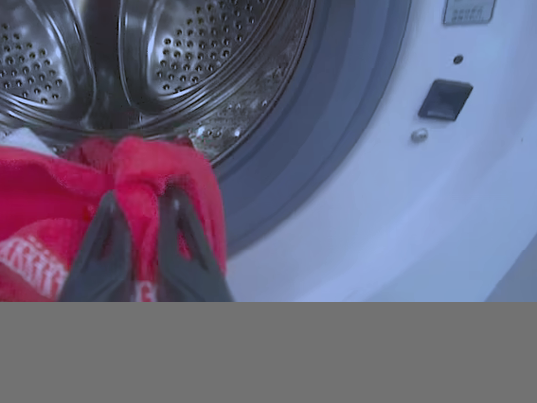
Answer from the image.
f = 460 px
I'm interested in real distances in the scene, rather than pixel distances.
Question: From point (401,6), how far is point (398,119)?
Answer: 6.4 cm

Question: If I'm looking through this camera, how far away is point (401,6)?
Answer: 23.8 cm

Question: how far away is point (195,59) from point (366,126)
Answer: 36.2 cm

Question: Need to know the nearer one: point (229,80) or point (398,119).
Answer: Point (398,119)

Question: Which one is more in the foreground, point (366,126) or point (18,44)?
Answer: Point (366,126)

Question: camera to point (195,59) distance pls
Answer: 59.0 cm

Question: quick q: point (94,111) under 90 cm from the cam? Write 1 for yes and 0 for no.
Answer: 1

